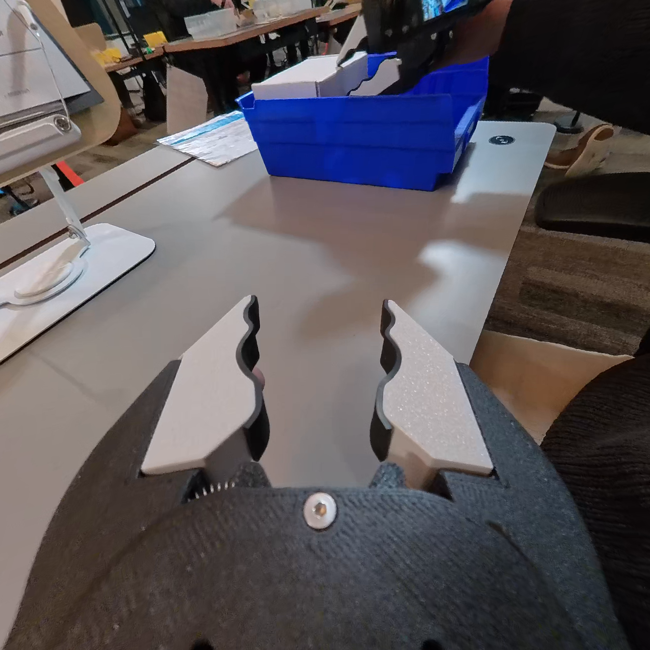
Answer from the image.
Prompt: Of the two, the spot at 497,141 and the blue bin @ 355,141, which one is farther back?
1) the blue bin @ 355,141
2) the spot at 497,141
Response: 2

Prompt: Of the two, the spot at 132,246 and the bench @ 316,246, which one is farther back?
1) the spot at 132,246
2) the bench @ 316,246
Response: 1

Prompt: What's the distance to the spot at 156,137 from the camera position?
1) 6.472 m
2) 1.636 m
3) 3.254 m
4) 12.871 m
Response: 3

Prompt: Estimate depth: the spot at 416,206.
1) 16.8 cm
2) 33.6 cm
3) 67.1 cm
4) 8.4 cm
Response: 2

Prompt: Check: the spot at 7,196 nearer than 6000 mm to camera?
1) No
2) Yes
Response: 2

